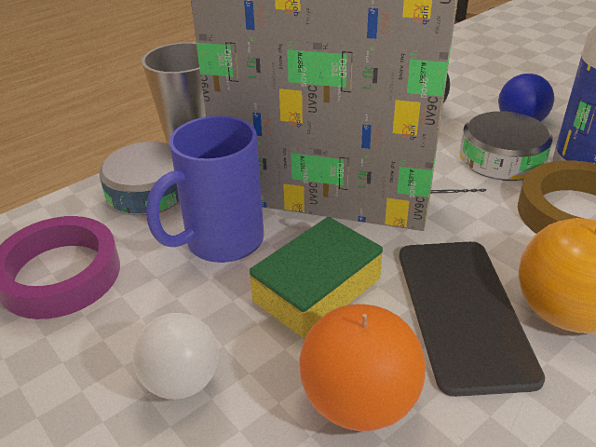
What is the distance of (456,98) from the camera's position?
74.3 cm

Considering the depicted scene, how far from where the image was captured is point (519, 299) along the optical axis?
481mm

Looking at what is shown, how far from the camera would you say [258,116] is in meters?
0.519

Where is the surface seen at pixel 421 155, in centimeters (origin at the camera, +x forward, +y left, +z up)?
(50.1, -10.0, 5.6)

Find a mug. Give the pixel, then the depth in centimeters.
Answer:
(213, 189), 47.4 centimeters

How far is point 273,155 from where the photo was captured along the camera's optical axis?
21.28 inches

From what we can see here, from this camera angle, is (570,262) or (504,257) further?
(504,257)

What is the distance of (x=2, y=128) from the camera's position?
2.079 metres

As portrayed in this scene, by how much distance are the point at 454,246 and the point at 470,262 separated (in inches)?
0.86

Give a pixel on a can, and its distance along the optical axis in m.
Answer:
[505,144], 0.592 m

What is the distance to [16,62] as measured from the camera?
8.257 feet

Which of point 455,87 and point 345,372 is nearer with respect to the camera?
point 345,372

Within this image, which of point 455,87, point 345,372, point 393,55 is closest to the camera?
point 345,372

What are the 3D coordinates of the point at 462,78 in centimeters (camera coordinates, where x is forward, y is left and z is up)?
(78.3, -20.9, 18.4)

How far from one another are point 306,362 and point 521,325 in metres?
0.184

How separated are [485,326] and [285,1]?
0.920 ft

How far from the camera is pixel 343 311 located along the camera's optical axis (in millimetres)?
382

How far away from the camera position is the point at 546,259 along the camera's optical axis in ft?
1.392

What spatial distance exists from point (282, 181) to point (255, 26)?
143mm
